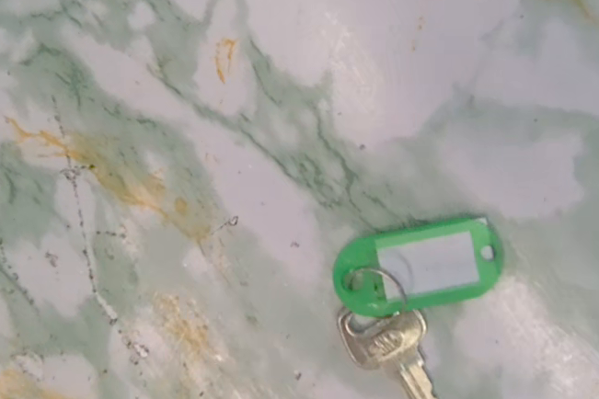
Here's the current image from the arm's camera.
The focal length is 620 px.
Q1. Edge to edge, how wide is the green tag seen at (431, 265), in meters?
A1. I'd put it at 0.022 m.

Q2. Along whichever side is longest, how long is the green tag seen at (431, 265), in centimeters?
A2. I'd put the green tag seen at (431, 265) at 4.9 cm.

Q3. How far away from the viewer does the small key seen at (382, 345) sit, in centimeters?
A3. 18.8 cm.

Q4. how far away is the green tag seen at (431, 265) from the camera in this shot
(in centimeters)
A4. It's 17.9 cm away.

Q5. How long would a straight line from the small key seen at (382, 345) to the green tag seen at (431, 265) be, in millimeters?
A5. I'd say 29 mm.

